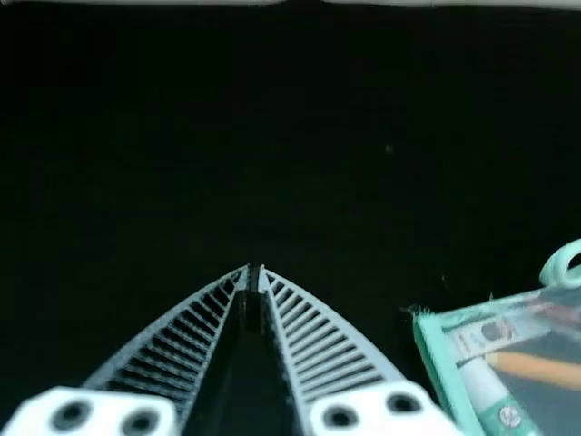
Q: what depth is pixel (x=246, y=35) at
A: The image puts pixel (x=246, y=35) at a depth of 17.0 inches.
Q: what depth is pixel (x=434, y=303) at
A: The image puts pixel (x=434, y=303) at a depth of 9.8 inches.
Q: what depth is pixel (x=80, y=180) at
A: The image puts pixel (x=80, y=180) at a depth of 13.8 inches.
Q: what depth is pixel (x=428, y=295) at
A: The image puts pixel (x=428, y=295) at a depth of 10.0 inches.
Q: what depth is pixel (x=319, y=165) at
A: The image puts pixel (x=319, y=165) at a depth of 12.8 inches.
